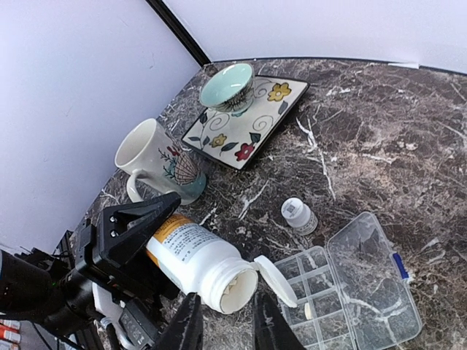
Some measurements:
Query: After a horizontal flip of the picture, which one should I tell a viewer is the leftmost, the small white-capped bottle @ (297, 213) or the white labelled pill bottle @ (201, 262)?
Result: The small white-capped bottle.
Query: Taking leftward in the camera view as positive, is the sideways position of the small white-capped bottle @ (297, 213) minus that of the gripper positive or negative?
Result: Negative.
